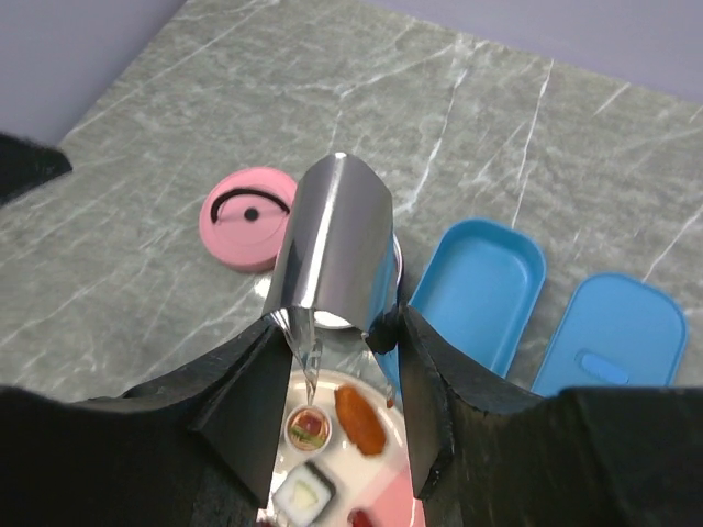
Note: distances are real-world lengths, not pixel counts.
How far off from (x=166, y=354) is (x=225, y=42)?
441mm

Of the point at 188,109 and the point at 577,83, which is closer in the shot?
the point at 577,83

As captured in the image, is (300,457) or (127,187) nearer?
(300,457)

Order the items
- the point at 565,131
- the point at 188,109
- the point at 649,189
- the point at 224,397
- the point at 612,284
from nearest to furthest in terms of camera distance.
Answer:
1. the point at 224,397
2. the point at 612,284
3. the point at 649,189
4. the point at 565,131
5. the point at 188,109

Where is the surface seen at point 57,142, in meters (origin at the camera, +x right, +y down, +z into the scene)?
(-0.428, -0.169, 0.606)

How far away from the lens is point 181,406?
0.066 m

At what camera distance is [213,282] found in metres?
0.477

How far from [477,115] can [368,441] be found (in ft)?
1.258

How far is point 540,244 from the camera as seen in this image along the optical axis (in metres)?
0.447

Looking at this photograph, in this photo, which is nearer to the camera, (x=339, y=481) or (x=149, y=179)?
(x=339, y=481)

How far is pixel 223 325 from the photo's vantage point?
1.501ft

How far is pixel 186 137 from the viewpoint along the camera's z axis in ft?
1.829

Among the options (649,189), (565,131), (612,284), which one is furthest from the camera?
(565,131)

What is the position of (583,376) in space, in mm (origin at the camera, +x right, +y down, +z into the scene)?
(204, 104, 389)

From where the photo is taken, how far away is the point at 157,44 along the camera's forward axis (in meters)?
0.629

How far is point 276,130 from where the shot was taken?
0.543 metres

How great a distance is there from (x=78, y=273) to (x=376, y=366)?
0.366 meters

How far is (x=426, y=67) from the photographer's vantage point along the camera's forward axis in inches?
21.70

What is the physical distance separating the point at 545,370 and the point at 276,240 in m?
0.297

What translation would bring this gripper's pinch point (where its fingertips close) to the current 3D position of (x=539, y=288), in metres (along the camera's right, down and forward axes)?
(0.168, 0.006, 0.239)

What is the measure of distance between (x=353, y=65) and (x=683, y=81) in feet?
1.270

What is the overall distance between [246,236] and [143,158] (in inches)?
8.05

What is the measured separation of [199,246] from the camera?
19.53 inches

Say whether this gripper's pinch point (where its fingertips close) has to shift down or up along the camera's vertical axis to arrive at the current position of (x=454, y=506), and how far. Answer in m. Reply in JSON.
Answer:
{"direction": "down", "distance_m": 0.022}

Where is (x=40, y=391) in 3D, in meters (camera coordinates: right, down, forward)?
(-0.341, 0.139, 0.456)

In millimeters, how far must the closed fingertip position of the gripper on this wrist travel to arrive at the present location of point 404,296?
299

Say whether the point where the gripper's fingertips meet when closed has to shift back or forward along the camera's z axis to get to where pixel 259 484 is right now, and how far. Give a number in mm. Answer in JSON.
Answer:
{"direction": "back", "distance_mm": 47}
